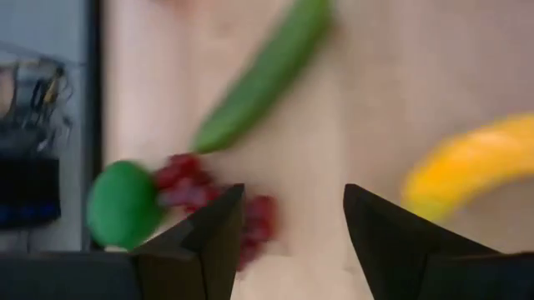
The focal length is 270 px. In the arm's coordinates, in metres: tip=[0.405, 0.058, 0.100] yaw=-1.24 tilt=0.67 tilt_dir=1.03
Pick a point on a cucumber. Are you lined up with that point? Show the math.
Cucumber: at (254, 92)
Going straight down, the gripper lands at: (346, 196)
Error right in the picture ~ -0.057 m
Error up in the picture ~ 0.078 m
Picture right, in the arm's axes = (cos(yaw), sin(yaw)) = (cos(-1.24), sin(-1.24)) = (0.325, -0.946)
Picture up, in the arm's axes = (-sin(yaw), cos(yaw)) = (0.946, 0.325)
Move = error right * picture right + error up * picture up = -0.057 * (0.325, -0.946) + 0.078 * (0.946, 0.325) = (0.055, 0.079) m
Target = tip + move = (0.405, 0.058) + (0.055, 0.079) = (0.460, 0.137) m
Length of the move = sqrt(0.055**2 + 0.079**2) = 0.096 m
Lined up (within 0.02 m)? 0.096 >= 0.02, so no
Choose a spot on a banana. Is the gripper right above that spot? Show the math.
Banana: at (485, 157)
Going straight down, the gripper lands at: (346, 196)
Error right in the picture ~ 0.079 m
Error up in the picture ~ 0.020 m
Picture right, in the arm's axes = (cos(yaw), sin(yaw)) = (cos(-1.24), sin(-1.24)) = (0.325, -0.946)
Picture up, in the arm's axes = (-sin(yaw), cos(yaw)) = (0.946, 0.325)
Move = error right * picture right + error up * picture up = 0.079 * (0.325, -0.946) + 0.020 * (0.946, 0.325) = (0.045, -0.068) m
Target = tip + move = (0.405, 0.058) + (0.045, -0.068) = (0.450, -0.010) m
Length of the move = sqrt(0.045**2 + (-0.068)**2) = 0.082 m
Lined up (within 0.02 m)? 0.082 >= 0.02, so no
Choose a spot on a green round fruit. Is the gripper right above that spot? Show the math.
Green round fruit: at (125, 212)
Going straight down, the gripper lands at: (346, 196)
Error right in the picture ~ -0.183 m
Error up in the picture ~ -0.014 m
Picture right, in the arm's axes = (cos(yaw), sin(yaw)) = (cos(-1.24), sin(-1.24)) = (0.325, -0.946)
Picture up, in the arm's axes = (-sin(yaw), cos(yaw)) = (0.946, 0.325)
Move = error right * picture right + error up * picture up = -0.183 * (0.325, -0.946) + (-0.014) * (0.946, 0.325) = (-0.073, 0.169) m
Target = tip + move = (0.405, 0.058) + (-0.073, 0.169) = (0.332, 0.227) m
Length of the move = sqrt((-0.073)**2 + 0.169**2) = 0.184 m
Lined up (within 0.02 m)? 0.184 >= 0.02, so no
